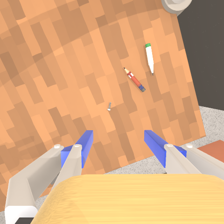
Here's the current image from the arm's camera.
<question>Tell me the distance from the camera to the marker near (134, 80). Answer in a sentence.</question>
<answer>The marker near (134, 80) appears at a camera distance of 43.3 cm.</answer>
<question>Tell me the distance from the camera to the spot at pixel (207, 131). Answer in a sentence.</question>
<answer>The spot at pixel (207, 131) appears at a camera distance of 152.6 cm.</answer>
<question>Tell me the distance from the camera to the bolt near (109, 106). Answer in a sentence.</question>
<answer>The bolt near (109, 106) appears at a camera distance of 45.0 cm.</answer>
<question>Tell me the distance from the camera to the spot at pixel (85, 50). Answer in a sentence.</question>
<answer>The spot at pixel (85, 50) appears at a camera distance of 42.0 cm.</answer>
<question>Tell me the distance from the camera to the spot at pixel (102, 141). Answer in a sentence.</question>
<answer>The spot at pixel (102, 141) appears at a camera distance of 47.9 cm.</answer>
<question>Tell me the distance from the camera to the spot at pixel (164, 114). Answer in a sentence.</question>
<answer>The spot at pixel (164, 114) appears at a camera distance of 47.4 cm.</answer>
